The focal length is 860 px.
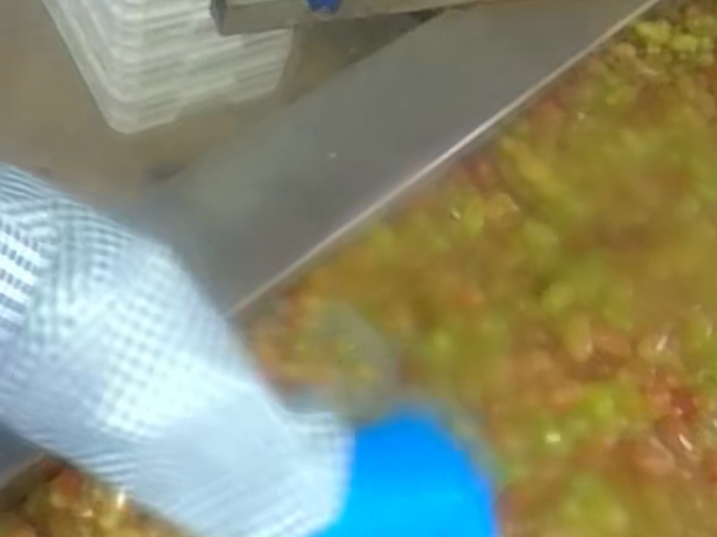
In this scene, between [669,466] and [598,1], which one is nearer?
[669,466]

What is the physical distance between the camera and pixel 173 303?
43.1 centimetres

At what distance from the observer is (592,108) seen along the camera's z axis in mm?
853

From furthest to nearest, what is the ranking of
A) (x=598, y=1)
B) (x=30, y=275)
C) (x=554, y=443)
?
(x=598, y=1) → (x=554, y=443) → (x=30, y=275)

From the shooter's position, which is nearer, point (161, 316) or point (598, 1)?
point (161, 316)

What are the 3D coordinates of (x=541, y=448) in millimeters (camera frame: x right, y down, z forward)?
(119, 121, 658)

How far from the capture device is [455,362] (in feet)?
2.216

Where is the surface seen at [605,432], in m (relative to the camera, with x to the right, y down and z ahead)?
(0.165, 0.110, 0.673)

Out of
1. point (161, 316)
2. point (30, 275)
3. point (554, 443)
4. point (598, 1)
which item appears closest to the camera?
point (30, 275)

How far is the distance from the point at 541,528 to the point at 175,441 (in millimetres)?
301

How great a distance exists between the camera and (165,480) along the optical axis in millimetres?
454

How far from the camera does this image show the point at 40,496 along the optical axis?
0.540m

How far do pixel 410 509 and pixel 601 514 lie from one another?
0.193 metres

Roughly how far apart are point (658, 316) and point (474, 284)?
0.139m

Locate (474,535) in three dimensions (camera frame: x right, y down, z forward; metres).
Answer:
(0.058, 0.144, 0.522)

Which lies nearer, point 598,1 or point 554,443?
point 554,443

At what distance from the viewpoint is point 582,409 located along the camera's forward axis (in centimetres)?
67.6

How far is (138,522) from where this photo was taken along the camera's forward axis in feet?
1.779

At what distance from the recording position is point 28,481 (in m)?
0.544

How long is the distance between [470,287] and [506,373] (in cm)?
7.3

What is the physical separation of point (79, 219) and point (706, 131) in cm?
64.3

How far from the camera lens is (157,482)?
45.8 centimetres
